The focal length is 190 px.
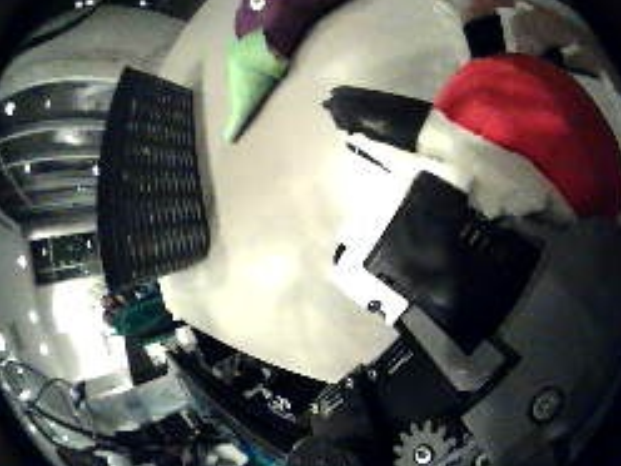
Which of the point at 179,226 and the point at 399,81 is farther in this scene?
the point at 179,226

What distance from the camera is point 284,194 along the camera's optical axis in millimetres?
156

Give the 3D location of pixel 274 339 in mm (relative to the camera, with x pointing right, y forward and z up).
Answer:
(-39, 187, -116)

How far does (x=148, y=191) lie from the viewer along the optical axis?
17.6 centimetres

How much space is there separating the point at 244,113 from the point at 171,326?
59.54 inches

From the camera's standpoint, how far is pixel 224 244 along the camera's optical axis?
219 millimetres

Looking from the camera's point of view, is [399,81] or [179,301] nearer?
[399,81]

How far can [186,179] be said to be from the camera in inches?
8.80

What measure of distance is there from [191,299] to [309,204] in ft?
1.065

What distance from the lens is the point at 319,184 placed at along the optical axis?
0.137 metres

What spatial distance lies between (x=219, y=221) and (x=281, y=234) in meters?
0.107

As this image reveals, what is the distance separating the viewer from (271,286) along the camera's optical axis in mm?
178

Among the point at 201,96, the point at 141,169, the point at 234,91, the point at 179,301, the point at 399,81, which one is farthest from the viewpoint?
the point at 179,301

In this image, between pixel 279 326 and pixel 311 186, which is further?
pixel 279 326

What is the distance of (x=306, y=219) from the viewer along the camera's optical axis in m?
0.146

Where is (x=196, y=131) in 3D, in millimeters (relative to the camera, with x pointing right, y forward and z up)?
(-179, 246, 160)

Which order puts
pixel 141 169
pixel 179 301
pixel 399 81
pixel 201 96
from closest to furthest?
pixel 399 81 → pixel 141 169 → pixel 201 96 → pixel 179 301

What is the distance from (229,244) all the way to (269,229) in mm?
73

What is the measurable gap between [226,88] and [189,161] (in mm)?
114

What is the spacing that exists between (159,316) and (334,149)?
2393 millimetres

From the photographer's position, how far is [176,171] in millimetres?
212

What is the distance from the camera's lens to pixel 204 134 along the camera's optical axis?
23.1cm

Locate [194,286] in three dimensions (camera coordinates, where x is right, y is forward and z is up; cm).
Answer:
(-20.8, 29.7, -9.7)
